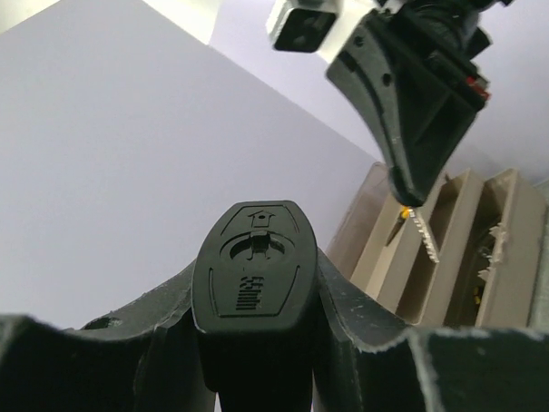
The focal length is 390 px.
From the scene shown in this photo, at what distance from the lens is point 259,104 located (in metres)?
1.072

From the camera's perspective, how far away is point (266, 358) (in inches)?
3.14

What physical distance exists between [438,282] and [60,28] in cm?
103.5

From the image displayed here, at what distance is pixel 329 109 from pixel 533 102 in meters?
0.479

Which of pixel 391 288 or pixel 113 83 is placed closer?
pixel 391 288

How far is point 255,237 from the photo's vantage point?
10.6 centimetres

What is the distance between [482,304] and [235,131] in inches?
26.91

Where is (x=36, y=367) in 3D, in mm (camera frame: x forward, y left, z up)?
(33, 20, -14)

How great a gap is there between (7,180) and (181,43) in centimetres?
55.4

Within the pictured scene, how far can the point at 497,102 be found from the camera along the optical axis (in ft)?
2.731

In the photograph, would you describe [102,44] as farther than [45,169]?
Yes

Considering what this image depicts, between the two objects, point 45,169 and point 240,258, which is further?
point 45,169

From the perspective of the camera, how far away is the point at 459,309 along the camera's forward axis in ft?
2.311

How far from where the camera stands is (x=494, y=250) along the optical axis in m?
0.703

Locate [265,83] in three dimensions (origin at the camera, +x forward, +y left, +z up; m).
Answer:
(1.112, 0.025, 0.346)

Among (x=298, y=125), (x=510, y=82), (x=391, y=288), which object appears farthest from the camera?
(x=298, y=125)

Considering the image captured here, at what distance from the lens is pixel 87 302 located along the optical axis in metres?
0.759

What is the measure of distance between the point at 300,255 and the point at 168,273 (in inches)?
30.55

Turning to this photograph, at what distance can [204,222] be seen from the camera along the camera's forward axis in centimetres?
89.8

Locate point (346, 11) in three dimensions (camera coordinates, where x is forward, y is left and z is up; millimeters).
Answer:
(283, -52, 142)

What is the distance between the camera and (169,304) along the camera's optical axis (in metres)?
0.088

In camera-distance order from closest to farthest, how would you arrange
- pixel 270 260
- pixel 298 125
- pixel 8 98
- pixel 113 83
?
1. pixel 270 260
2. pixel 8 98
3. pixel 113 83
4. pixel 298 125

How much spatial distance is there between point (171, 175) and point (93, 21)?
18.20 inches
